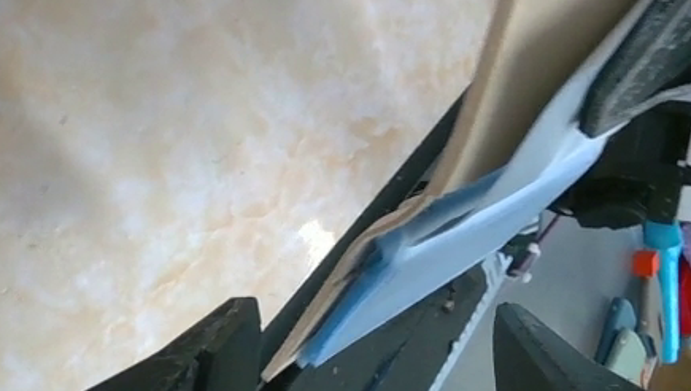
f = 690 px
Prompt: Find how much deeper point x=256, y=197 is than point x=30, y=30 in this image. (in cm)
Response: 9.6 cm

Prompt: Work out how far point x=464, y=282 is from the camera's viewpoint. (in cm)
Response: 52.5 cm

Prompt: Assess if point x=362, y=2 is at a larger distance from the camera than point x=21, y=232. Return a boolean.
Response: true

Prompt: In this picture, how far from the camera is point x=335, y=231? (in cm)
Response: 41.3 cm

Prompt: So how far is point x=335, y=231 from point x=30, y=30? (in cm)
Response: 20.4 cm

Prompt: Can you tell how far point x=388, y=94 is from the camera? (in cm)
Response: 44.7 cm

